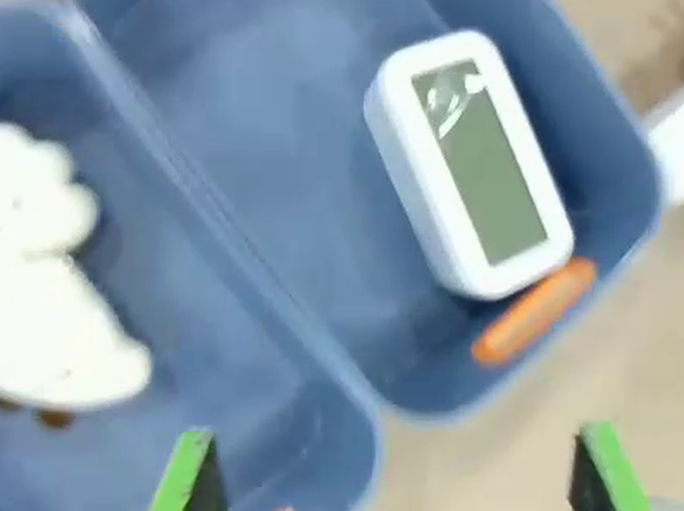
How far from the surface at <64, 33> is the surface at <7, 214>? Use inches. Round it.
3 inches.

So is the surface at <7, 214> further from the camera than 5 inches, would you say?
Yes.

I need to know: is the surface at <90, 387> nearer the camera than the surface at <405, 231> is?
Yes.

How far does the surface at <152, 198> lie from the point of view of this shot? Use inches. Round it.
12 inches.

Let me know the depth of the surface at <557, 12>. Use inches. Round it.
12 inches.

